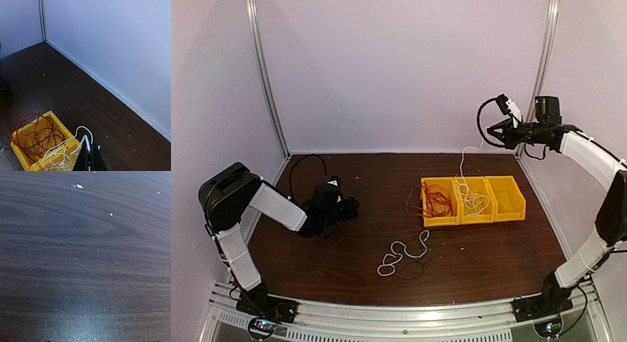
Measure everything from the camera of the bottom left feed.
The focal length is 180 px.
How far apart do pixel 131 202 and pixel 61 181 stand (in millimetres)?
95

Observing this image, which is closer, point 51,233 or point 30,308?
point 30,308

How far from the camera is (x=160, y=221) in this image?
0.719 ft

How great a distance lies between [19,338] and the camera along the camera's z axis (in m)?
0.111

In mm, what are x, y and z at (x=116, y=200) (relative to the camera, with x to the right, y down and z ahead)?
(39, -72, 214)

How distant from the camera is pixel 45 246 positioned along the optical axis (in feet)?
0.504

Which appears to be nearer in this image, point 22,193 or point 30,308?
point 30,308

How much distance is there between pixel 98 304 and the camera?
140 millimetres

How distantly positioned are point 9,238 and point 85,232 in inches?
2.89

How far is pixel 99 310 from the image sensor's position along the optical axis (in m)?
0.137

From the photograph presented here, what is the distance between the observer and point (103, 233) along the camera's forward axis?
179 millimetres

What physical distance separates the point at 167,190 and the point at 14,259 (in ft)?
0.887

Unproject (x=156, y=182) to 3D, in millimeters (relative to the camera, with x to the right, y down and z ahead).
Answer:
(124, -134, 277)

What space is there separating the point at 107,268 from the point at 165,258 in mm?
77

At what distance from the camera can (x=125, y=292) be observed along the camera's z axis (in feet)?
0.498

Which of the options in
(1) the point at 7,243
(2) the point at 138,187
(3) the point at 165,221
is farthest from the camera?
(2) the point at 138,187

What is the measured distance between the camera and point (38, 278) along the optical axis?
0.137m

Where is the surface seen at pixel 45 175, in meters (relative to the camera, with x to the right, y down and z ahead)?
(-0.052, -0.102, 0.202)

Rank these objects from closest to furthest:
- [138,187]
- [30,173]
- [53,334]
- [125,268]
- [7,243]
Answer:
[53,334] < [7,243] < [125,268] < [30,173] < [138,187]

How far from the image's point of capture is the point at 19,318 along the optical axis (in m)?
0.118

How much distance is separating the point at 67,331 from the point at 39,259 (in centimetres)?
6.4

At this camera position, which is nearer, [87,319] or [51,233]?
[87,319]
